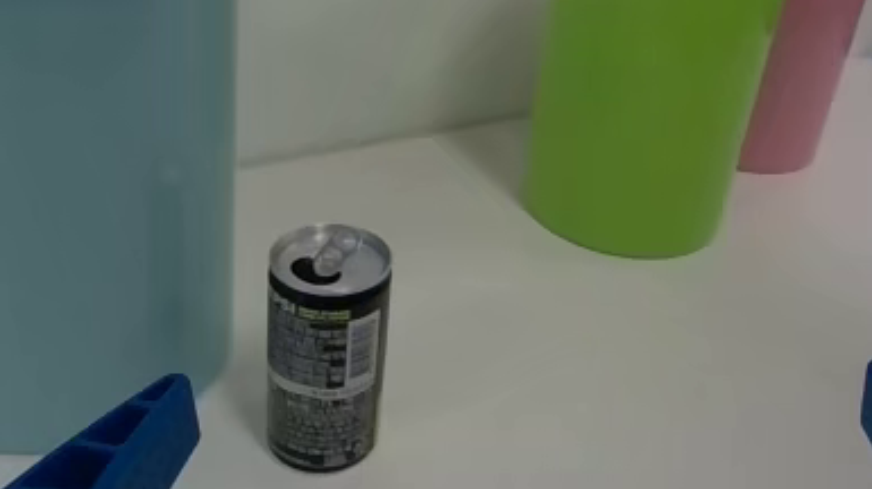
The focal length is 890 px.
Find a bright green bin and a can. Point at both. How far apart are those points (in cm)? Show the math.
Bright green bin: at (655, 44), depth ≈ 54.4 cm
Can: at (327, 302), depth ≈ 36.3 cm
Offset across the image ≈ 20.1 cm
Depth offset = 54.4 − 36.3 = 18.1 cm
Total distance = √(offset across the image² + depth offset²) = √(20.1² + 18.1²) = 27.0 cm
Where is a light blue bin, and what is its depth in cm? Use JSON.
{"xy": [116, 44], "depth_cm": 32.6}
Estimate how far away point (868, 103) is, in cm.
94.9
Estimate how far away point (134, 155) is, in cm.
35.3
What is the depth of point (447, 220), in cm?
62.2
